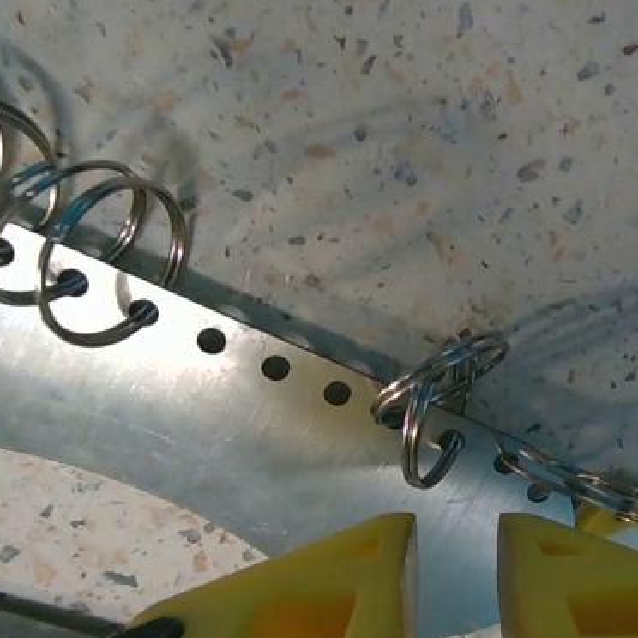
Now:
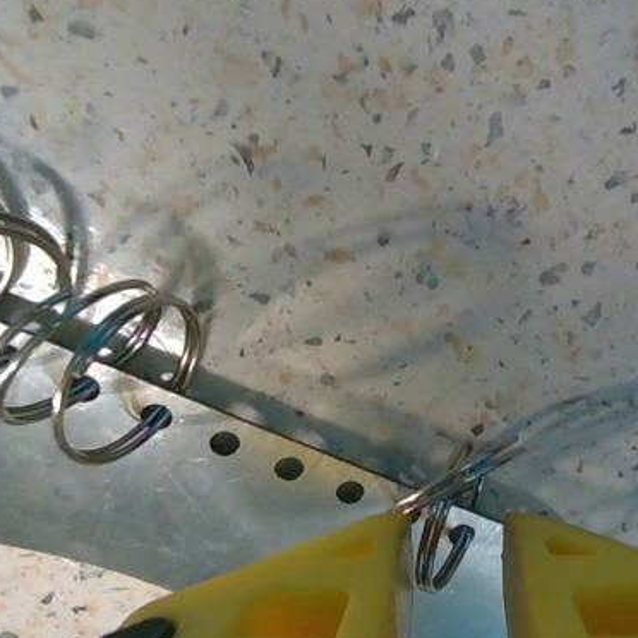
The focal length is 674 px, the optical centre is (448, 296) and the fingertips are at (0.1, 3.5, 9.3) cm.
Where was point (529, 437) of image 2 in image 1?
[518, 344]
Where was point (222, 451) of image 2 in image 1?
[209, 349]
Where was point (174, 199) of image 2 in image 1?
[156, 95]
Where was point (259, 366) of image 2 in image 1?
[245, 266]
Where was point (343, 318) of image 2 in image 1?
[325, 215]
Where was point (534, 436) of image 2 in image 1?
[522, 343]
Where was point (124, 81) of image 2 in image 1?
out of view
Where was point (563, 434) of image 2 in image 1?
[552, 341]
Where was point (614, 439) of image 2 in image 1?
[604, 347]
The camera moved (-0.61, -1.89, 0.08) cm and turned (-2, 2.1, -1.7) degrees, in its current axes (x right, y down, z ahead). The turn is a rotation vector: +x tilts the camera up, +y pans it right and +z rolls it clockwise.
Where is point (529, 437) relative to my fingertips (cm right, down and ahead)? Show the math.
In image 1: (518, 344)
Lens distortion: small
Without the rotation = (518, 344) rotated by (2, -2.1, 1.7) degrees = (492, 322)
Parallax in y = 322 − 437 = -115 px
Pixels from centre = 322 − 296 = 26 px
Depth = (focal length × move down − pixels from centre × move ahead) ÷ parallax = (674 × (-1.89) − 26 × 0.08) ÷ (-115) = (-1273.86 − 2.08) ÷ (-115) = -1275.94 ÷ (-115) = 11.1 cm
Right of the camera = (x − centre x) × depth ÷ focal length = (529 − 448) × 11.1 ÷ 674 = 1.3 cm
Down from the camera = (y − centre y) × depth ÷ focal length = (437 − 296) × 11.1 ÷ 674 = 2.3 cm
Offset = (right, down, depth) − fingertips = (1.3, 2.3, 11.1) − (0.1, 3.5, 9.3) = (1.2, -1.2, 1.8) cm
Between the fingers? no
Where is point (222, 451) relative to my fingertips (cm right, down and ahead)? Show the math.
In image 1: (209, 349)
Lens distortion: small
Without the rotation = (209, 349) rotated by (2, -2.1, 1.7) degrees = (180, 318)
Parallax in y = 318 − 451 = -133 px
Pixels from centre = 318 − 296 = 22 px
Depth = (focal length × move down − pixels from centre × move ahead) ÷ parallax = (674 × (-1.89) − 22 × 0.08) ÷ (-133) = (-1273.86 − 1.76) ÷ (-133) = -1275.62 ÷ (-133) = 9.6 cm
Right of the camera = (x − centre x) × depth ÷ focal length = (222 − 448) × 9.6 ÷ 674 = -3.2 cm
Down from the camera = (y − centre y) × depth ÷ focal length = (451 − 296) × 9.6 ÷ 674 = 2.2 cm
Offset = (right, down, depth) − fingertips = (-3.2, 2.2, 9.6) − (0.1, 3.5, 9.3) = (-3.3, -1.3, 0.3) cm
Between the fingers? maybe
